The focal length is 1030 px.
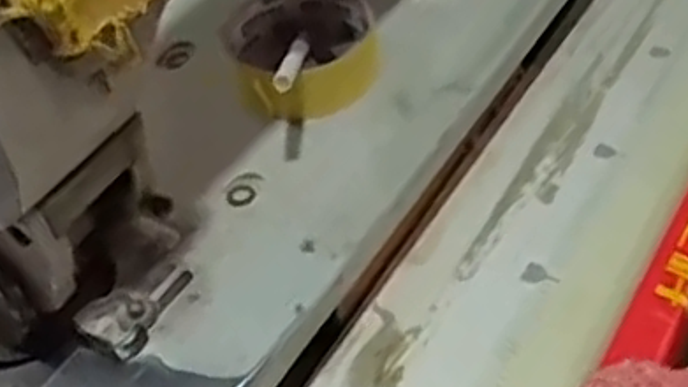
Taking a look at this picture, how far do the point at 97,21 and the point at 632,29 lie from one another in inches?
15.95

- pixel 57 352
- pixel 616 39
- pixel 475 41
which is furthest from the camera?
pixel 616 39

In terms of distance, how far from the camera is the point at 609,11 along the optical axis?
678 mm

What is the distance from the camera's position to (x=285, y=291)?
1.496ft

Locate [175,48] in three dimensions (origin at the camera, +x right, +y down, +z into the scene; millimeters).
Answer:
(-96, -83, 594)

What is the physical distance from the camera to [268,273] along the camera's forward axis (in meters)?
0.466

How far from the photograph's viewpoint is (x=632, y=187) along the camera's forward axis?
0.548 metres

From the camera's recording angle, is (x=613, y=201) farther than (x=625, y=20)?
No

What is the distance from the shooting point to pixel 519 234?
1.761 feet

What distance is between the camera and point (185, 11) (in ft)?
1.934

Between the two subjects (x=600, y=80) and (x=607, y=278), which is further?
(x=600, y=80)

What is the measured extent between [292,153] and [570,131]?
17.2cm

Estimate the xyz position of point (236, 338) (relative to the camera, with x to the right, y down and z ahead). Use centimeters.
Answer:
(-4.6, 6.2, 44.1)

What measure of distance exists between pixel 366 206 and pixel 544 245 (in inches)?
3.93

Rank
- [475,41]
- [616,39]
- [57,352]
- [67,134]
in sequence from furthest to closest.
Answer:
[616,39] > [475,41] > [57,352] > [67,134]

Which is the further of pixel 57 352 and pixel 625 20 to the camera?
pixel 625 20

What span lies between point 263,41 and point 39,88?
0.245m

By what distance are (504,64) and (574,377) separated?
173 millimetres

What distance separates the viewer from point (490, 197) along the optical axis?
57.1 centimetres

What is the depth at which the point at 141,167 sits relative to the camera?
0.446 meters

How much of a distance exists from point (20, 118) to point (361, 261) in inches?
6.95

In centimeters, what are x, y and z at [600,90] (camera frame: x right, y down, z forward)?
(15.3, -6.1, 60.8)

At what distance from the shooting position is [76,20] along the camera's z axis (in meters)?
0.350
